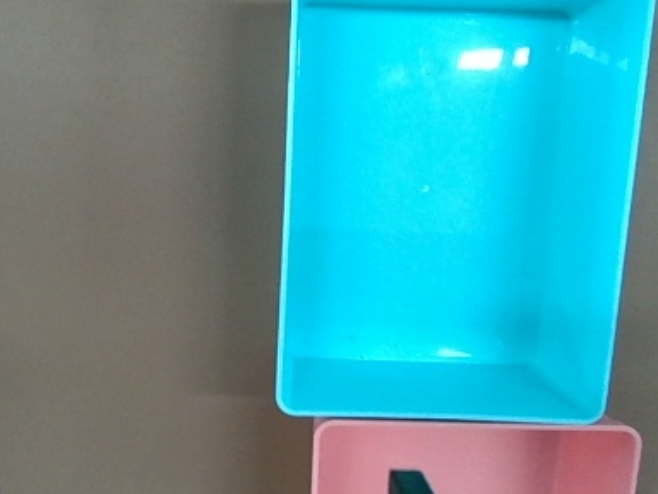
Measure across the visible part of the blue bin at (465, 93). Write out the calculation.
Real span ≈ 25.6 cm
Opposite edges: (287, 182), (631, 196)
Span in the image = √((631 - 287)² + (196 - 182)²) = 344 px
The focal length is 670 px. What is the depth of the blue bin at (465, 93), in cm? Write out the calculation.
Distance from the camera = focal length × real span / span in the image = 670 × 25.6 / 344 = 49.9 cm
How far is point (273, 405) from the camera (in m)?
0.591
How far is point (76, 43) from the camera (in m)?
0.548
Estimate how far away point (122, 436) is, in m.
0.598
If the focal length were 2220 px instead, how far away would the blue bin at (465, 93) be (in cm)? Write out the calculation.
Distance from the camera = focal length × real span / span in the image = 2220 × 25.6 / 344 = 165.2 cm
